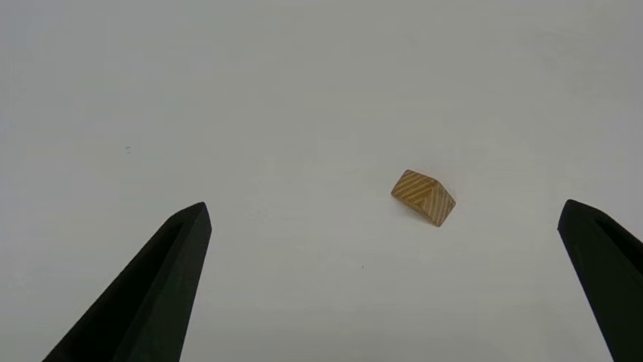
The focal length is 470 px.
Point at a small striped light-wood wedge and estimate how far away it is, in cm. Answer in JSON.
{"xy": [423, 197], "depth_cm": 36.5}
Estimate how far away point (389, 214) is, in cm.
37.4
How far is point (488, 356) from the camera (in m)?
0.36
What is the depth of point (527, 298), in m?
0.37
